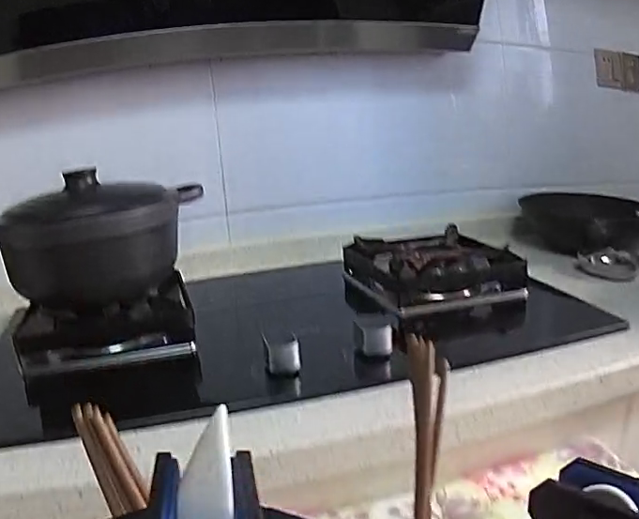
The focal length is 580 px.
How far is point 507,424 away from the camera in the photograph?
532 millimetres

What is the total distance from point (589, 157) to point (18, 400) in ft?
4.146

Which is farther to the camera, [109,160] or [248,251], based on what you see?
[248,251]

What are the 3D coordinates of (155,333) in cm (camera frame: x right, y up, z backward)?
(-18.9, -8.5, -64.7)

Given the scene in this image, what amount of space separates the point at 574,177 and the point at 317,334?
86.9 cm

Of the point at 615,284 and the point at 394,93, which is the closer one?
the point at 615,284

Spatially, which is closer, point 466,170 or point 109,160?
point 109,160

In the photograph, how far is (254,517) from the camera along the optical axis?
0.303 ft

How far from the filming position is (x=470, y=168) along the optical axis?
1157mm

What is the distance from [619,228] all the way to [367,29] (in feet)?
1.844

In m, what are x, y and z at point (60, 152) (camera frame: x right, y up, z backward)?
(-0.427, 0.190, -0.898)

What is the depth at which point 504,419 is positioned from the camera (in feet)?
1.735

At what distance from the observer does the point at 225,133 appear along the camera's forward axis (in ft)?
3.232

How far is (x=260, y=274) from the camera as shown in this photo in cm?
94.8

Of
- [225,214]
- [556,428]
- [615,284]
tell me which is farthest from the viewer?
[225,214]

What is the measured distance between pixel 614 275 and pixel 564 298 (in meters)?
0.167

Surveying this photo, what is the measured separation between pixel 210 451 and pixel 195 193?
64.9 cm

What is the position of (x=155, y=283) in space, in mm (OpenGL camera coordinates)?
(-194, -28, -669)

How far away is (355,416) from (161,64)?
2.279 feet

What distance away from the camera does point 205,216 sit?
39.54 inches

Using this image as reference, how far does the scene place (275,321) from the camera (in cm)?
73.8

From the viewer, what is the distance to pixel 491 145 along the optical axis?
1.161 meters

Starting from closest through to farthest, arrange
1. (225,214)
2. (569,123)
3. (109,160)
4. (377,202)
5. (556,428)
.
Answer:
1. (556,428)
2. (109,160)
3. (225,214)
4. (377,202)
5. (569,123)
